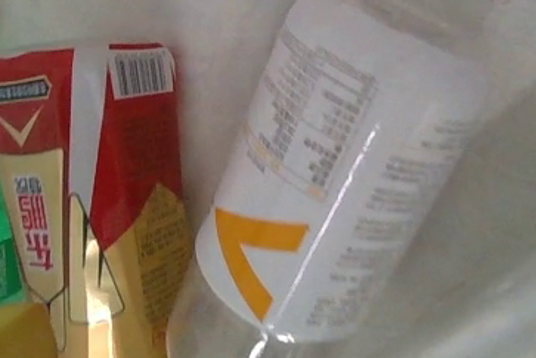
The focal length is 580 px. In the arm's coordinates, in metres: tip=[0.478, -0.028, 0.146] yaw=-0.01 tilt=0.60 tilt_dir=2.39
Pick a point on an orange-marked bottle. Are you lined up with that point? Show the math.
Orange-marked bottle: at (325, 185)
Spot straight below the gripper: (472, 187)
Gap right in the image ≈ -0.027 m
Gap up in the image ≈ 0.010 m
Image right, in the arm's axes = (cos(yaw), sin(yaw)) = (cos(-0.01), sin(-0.01)) = (1.000, -0.010)
Image up, in the arm's axes = (-sin(yaw), cos(yaw)) = (0.010, 1.000)
Move = gap right × image right + gap up × image up = -0.027 × (1.000, -0.010) + 0.010 × (0.010, 1.000) = (-0.027, 0.010) m
Goal = tip + move = (0.478, -0.028) + (-0.027, 0.010) = (0.451, -0.018) m
Length of the move = √((-0.027)² + 0.010²) = 0.029 m
Lined up (within 0.02 m)? 0.029 ≥ 0.02, so no
